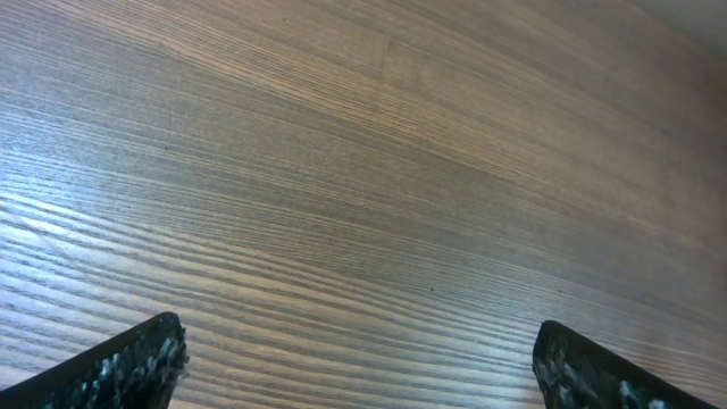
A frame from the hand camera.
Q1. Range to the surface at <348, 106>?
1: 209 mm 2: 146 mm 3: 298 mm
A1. 3

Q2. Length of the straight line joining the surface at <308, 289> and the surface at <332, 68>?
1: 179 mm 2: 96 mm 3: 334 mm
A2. 1

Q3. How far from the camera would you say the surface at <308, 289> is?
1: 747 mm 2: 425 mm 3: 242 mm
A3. 3

